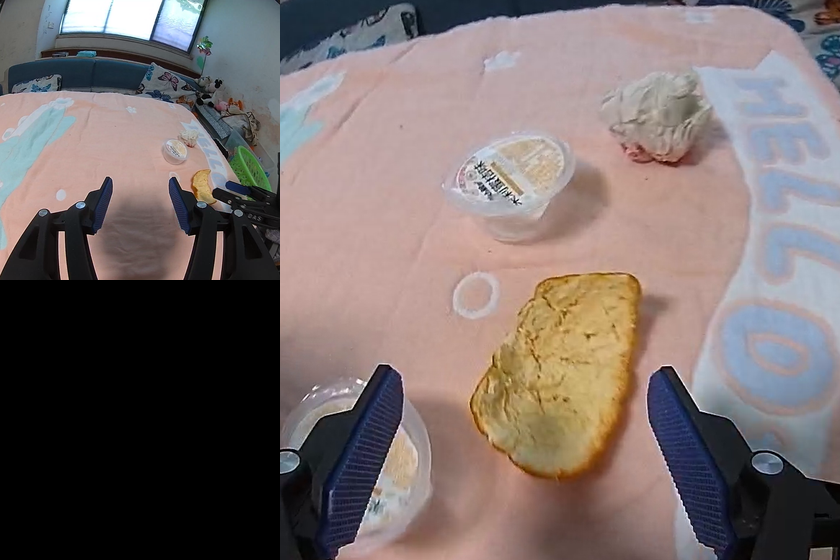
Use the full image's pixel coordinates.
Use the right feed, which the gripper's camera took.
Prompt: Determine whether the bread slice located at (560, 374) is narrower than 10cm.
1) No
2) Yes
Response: 2

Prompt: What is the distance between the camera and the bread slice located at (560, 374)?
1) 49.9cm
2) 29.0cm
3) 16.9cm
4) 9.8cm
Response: 3

